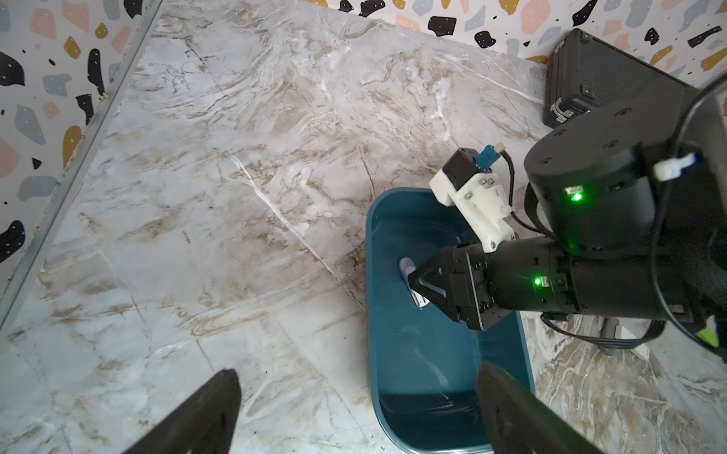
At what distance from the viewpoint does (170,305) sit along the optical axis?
0.268 meters

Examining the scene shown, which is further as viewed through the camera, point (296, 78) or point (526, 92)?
point (526, 92)

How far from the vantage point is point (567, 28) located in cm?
49.7

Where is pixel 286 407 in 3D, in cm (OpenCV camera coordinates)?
(-7.4, 16.5, 25.8)

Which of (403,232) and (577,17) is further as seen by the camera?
(577,17)

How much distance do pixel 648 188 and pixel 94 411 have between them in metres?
0.423

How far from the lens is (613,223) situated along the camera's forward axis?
124 mm

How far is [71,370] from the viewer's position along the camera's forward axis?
236mm

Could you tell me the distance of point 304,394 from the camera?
26.5 centimetres

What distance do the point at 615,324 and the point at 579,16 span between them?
0.520 meters

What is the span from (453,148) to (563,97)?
0.224 meters

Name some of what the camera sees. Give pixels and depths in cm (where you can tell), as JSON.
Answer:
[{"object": "box floor", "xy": [413, 354], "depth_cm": 29.5}, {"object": "drive", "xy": [407, 269]}]

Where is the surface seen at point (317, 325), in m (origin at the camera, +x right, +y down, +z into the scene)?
(-0.049, 0.098, 0.289)

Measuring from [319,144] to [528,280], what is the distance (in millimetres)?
299

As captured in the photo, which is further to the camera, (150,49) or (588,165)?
(150,49)

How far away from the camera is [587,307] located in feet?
0.519

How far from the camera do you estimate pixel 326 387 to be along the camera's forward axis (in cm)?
27.0

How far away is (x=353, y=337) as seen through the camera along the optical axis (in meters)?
0.292
